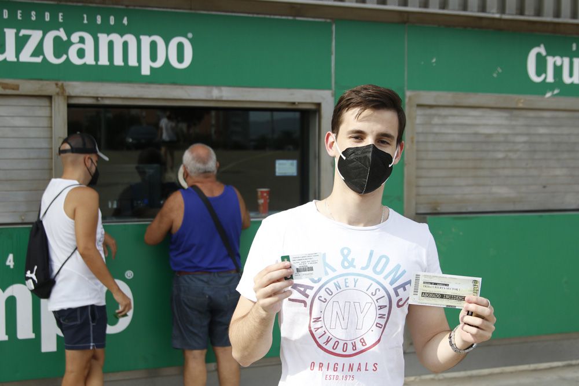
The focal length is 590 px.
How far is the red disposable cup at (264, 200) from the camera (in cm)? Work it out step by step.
Endpoints: (263, 188), (263, 215)
Real size ≈ 22.3 cm
Size in the image = 215 - 188 = 27 px
Depth = focal length × real size / size in the image = 590 × 22.3 / 27 = 487.3 cm
